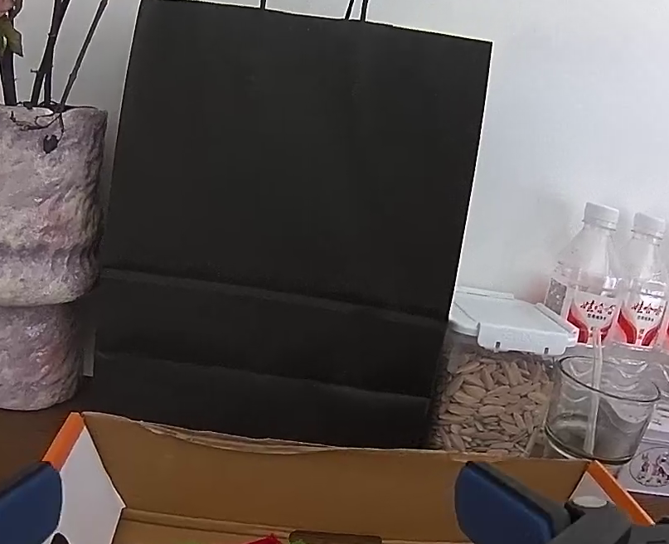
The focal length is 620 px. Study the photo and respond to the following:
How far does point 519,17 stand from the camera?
51.7cm

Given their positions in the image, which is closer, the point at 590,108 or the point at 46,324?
the point at 46,324

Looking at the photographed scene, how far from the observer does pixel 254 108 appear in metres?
0.42

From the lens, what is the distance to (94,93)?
0.49 meters

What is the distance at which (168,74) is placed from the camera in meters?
0.41

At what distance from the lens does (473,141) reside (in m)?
0.42

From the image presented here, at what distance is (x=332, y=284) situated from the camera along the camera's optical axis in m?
0.44

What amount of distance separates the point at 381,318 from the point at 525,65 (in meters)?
0.28

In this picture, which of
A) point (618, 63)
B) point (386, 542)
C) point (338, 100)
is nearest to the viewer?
point (386, 542)

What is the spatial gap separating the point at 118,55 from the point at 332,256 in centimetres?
25.9

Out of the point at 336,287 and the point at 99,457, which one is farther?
the point at 336,287

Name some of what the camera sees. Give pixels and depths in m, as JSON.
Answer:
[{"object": "black paper bag", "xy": [289, 223], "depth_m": 0.431}, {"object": "open cardboard box", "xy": [346, 467], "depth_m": 0.350}]

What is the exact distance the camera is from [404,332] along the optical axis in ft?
1.47

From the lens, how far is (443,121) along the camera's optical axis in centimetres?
41.5

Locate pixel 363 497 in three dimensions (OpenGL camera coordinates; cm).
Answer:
(2.0, -13.5, -35.7)

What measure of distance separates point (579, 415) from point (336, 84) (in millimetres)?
314

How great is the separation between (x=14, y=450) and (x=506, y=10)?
0.55 m

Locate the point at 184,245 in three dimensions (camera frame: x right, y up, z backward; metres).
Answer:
(-0.105, 0.020, -0.428)
